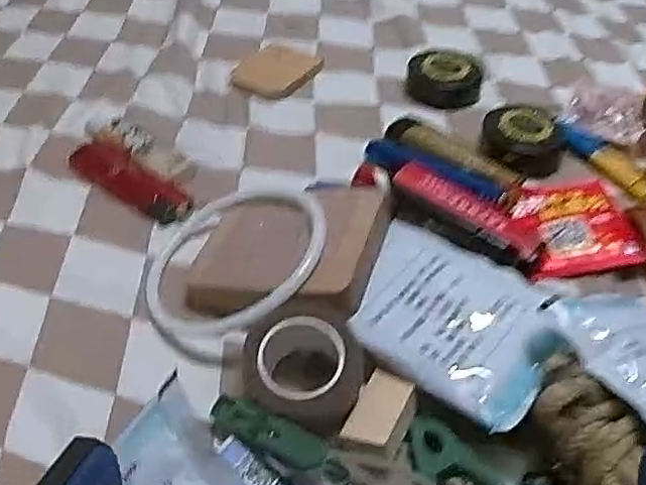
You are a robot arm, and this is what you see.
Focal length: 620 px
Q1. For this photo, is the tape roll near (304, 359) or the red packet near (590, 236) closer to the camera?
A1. tape roll

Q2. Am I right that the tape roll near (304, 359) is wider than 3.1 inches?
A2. No

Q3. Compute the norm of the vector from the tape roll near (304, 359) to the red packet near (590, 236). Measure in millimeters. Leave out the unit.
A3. 158

